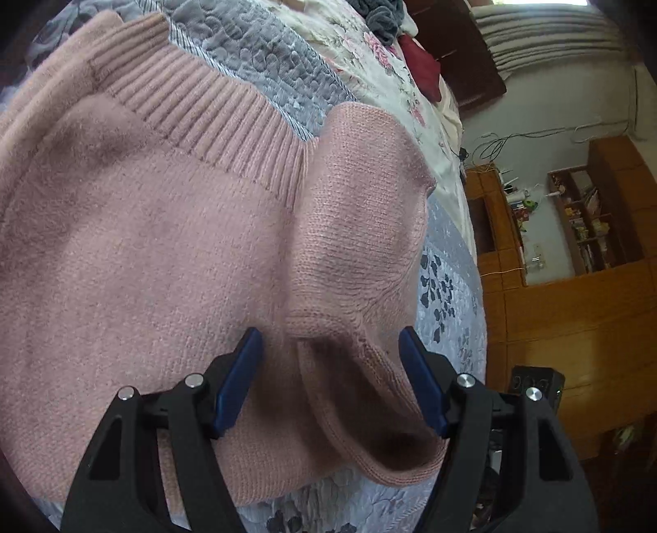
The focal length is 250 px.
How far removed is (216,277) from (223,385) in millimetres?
56

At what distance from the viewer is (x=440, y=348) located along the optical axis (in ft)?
1.249

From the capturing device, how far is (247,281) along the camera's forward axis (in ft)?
0.410

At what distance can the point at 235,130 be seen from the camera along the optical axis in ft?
0.442

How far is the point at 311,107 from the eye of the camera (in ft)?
0.877

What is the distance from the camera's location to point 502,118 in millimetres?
1408

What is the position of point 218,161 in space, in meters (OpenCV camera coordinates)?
(-0.063, -0.061, 0.123)

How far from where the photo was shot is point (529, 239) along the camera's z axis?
1.919 meters

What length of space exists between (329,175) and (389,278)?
68 millimetres

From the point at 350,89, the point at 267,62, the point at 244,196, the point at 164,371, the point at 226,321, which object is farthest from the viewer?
the point at 350,89

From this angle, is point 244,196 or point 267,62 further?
point 267,62

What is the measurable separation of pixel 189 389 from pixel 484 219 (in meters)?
2.221

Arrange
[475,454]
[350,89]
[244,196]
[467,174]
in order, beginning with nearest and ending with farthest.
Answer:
1. [475,454]
2. [244,196]
3. [350,89]
4. [467,174]

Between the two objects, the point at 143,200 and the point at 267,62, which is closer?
the point at 143,200

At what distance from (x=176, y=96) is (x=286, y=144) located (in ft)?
0.293

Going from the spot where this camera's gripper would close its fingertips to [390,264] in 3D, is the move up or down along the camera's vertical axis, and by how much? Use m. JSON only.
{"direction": "up", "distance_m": 0.037}

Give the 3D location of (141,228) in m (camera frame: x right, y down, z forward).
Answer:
(-0.086, -0.018, 0.090)

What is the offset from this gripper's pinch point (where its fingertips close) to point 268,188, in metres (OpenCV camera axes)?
(-0.038, -0.084, 0.017)

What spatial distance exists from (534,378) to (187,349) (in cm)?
35.1

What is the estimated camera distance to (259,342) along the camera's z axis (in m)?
0.108

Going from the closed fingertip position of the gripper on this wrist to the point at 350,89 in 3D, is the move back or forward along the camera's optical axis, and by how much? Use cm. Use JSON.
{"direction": "forward", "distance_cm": 19.2}

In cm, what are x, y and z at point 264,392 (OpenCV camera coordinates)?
(-3.5, 6.5, 11.8)

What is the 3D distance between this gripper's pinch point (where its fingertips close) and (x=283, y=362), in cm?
3.1

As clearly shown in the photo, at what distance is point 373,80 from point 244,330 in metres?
0.577

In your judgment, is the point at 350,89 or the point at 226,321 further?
the point at 350,89

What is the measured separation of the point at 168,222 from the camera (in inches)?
3.95

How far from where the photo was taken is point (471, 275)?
66.9cm
